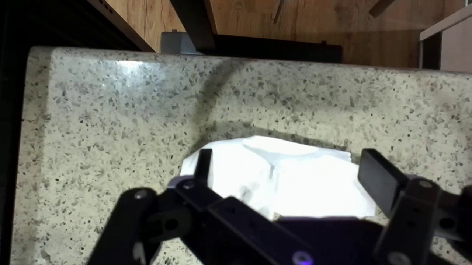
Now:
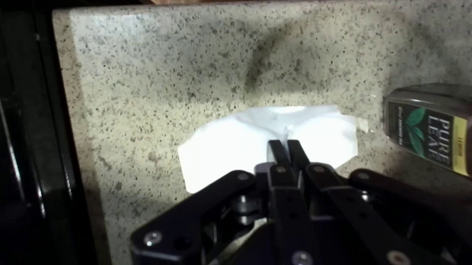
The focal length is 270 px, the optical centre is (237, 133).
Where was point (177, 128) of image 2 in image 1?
hidden
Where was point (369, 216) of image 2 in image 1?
on the gripper
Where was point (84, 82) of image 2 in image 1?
[49, 141]
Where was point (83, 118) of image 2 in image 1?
[34, 190]
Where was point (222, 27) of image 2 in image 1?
[247, 88]
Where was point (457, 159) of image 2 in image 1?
out of view
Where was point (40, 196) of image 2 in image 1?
out of view
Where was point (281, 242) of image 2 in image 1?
on the gripper
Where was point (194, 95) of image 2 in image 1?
hidden
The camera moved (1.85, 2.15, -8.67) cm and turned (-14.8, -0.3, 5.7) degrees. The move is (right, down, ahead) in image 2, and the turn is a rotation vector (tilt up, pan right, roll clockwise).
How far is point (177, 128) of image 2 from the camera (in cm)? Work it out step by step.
In image 1: hidden, so can't triangulate
Depth ≈ 31.3 cm
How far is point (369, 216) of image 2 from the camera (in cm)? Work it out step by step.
In image 1: it moves with the camera, so can't triangulate
Depth ≈ 8.8 cm
